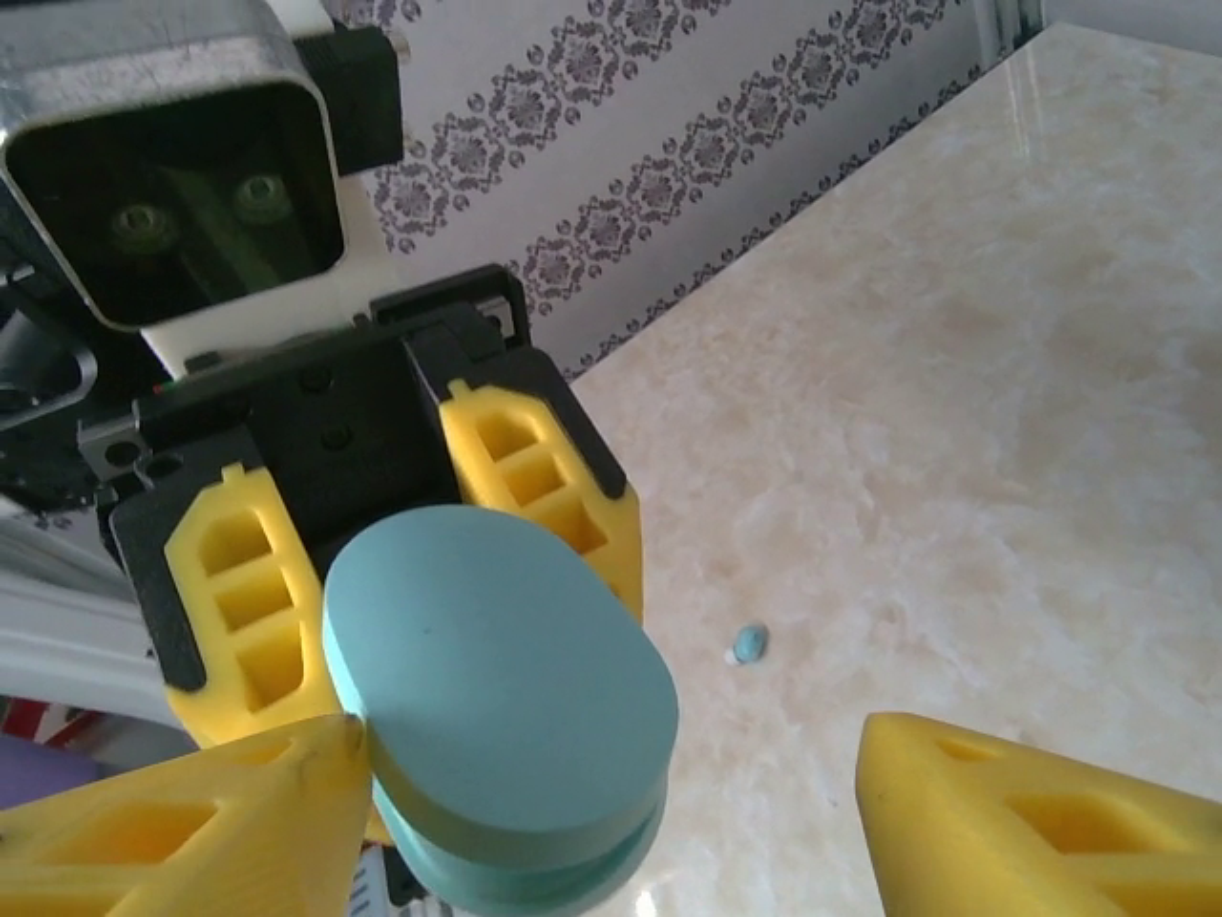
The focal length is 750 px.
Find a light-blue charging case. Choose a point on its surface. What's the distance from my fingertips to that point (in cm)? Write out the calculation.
Where the fingertips would meet: at (616, 750), depth ≈ 9.3 cm
Light-blue charging case: at (516, 702), depth ≈ 9.6 cm
Forward = object depth − fingertip depth = 9.6 − 9.3 = 0.3 cm
Right of the fingertips ≈ -1.3 cm
Down from the fingertips ≈ -0.5 cm
Straight-line distance = √(forward² + right² + down²) = √(0.3² + (-1.3)² + (-0.5)²) = 1.4 cm
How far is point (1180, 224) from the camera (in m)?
0.485
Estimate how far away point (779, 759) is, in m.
0.425
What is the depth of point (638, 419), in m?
0.642
